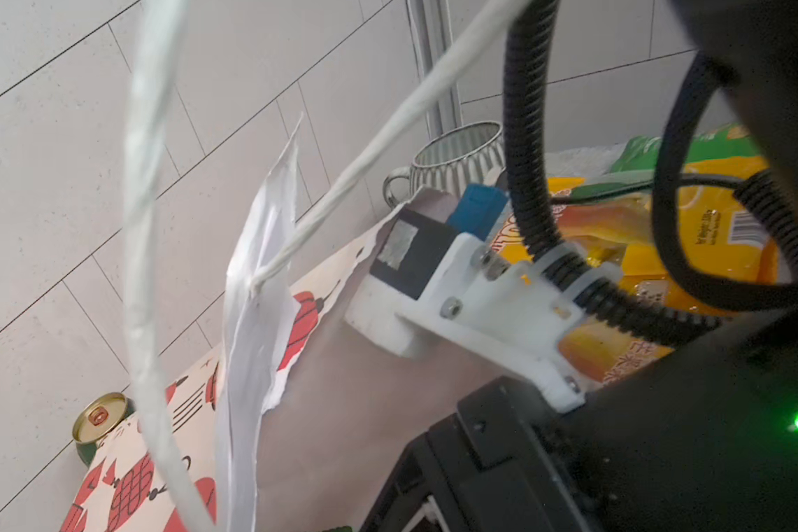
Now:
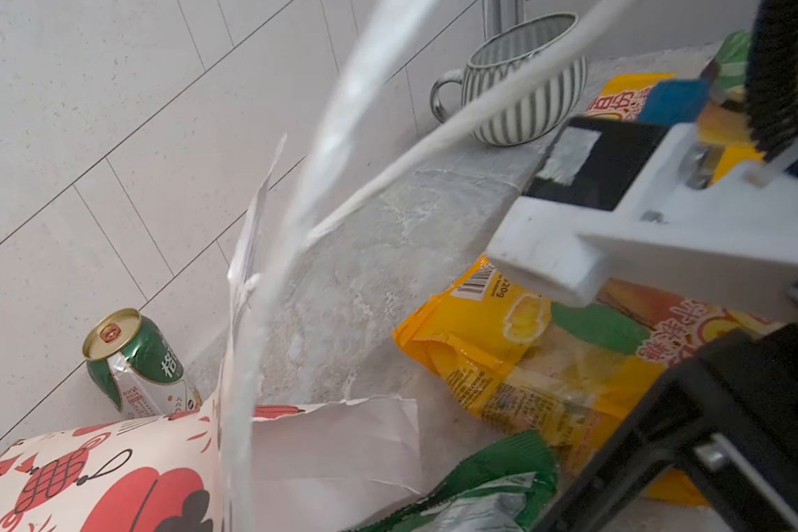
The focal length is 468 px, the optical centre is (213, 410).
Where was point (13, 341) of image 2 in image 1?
[5, 425]
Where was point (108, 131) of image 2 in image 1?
[94, 232]
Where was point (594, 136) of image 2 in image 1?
moved
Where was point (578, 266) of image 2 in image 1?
moved
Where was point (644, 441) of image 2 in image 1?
moved
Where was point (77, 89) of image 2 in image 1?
[66, 198]
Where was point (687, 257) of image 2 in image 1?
moved
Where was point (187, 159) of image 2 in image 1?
[166, 252]
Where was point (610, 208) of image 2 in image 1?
moved
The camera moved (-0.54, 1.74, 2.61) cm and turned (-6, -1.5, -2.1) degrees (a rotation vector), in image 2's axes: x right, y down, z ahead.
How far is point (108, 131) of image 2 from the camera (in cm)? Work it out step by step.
In image 1: (94, 232)
Lens distortion: small, but non-square pixels can throw off triangulation
Depth by eye ~ 41.8 cm
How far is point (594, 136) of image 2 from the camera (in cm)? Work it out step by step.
In image 1: it moved, so can't triangulate
Depth by eye ~ 15.1 cm
